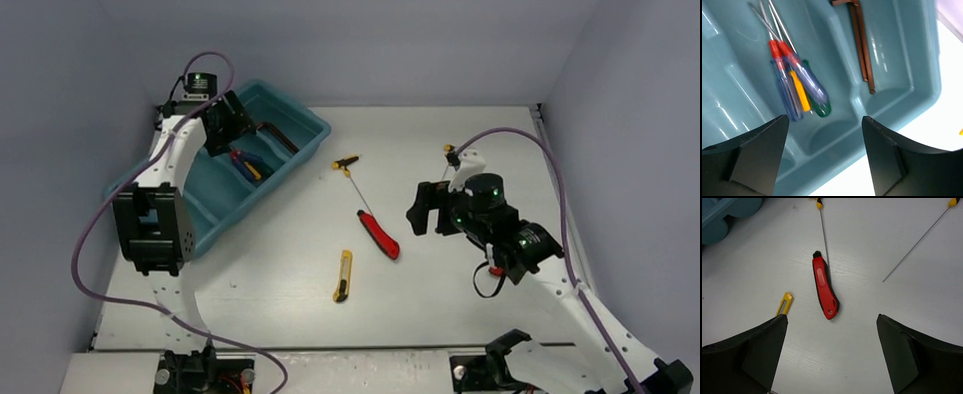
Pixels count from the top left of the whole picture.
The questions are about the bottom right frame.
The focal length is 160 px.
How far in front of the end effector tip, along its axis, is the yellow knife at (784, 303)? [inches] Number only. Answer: 5.8
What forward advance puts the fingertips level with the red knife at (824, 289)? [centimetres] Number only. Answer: 14.8
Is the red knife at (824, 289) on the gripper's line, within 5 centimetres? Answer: Nope
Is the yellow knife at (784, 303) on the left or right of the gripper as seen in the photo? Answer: left
